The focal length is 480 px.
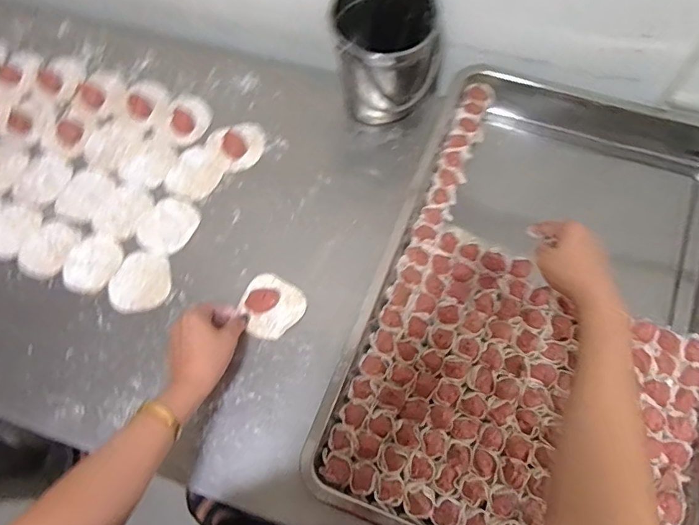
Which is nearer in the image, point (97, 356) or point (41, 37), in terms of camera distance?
point (97, 356)

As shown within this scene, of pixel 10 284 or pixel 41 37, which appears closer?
pixel 10 284

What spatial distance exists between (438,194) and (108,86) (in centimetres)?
53.5

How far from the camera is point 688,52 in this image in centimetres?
59.0

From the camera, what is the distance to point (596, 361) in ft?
1.244

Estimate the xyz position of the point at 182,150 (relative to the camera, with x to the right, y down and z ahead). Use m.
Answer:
(-0.240, -0.158, 0.704)

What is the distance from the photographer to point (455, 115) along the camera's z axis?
0.670m

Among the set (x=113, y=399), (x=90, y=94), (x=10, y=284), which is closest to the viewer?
(x=113, y=399)

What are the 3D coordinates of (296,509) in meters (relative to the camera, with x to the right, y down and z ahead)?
(-0.057, 0.270, 0.505)

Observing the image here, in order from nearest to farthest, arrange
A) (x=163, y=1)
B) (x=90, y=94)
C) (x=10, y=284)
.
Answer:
(x=10, y=284) < (x=90, y=94) < (x=163, y=1)

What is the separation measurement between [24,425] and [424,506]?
1.550ft

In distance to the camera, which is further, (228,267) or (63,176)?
(63,176)

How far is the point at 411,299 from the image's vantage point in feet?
1.843

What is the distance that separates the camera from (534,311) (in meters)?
0.549

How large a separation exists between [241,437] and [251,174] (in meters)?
0.351

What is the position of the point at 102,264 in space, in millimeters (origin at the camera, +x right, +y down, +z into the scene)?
(-326, 4, 634)

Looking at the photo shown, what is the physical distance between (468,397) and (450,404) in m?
0.020

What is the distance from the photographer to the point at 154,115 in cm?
73.1

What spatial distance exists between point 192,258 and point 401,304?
28.0 centimetres

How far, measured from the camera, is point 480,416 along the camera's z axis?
50.7cm

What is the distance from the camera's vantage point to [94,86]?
0.755m

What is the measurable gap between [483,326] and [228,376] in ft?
1.011

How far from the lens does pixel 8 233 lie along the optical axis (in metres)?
0.666
